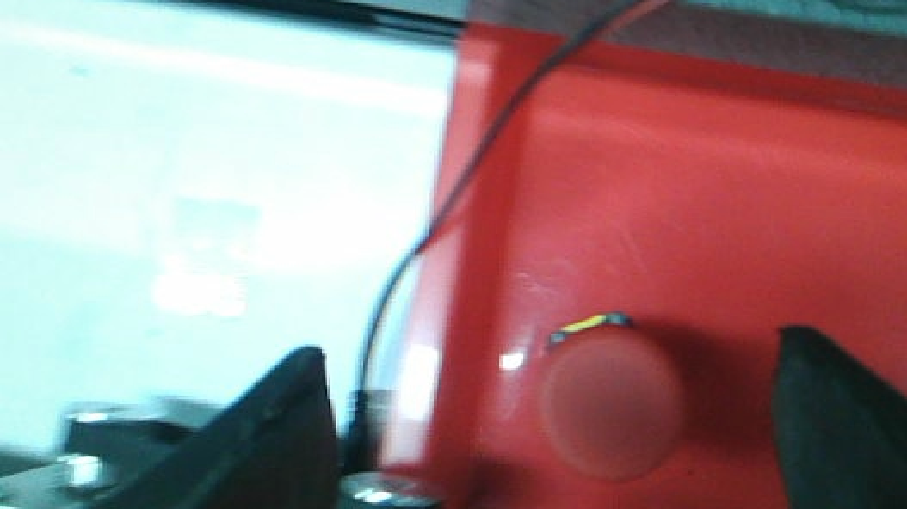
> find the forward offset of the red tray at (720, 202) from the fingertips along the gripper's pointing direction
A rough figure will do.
around 7in
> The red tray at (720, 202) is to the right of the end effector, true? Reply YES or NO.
YES
